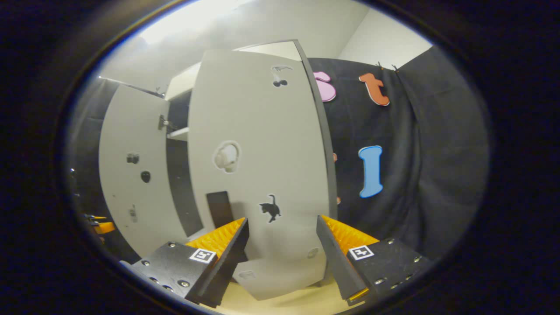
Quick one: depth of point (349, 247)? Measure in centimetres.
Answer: 7.6 cm
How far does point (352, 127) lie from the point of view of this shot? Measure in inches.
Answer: 25.9 in
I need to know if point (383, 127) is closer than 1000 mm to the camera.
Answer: yes
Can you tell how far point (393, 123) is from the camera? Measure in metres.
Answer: 0.630 m
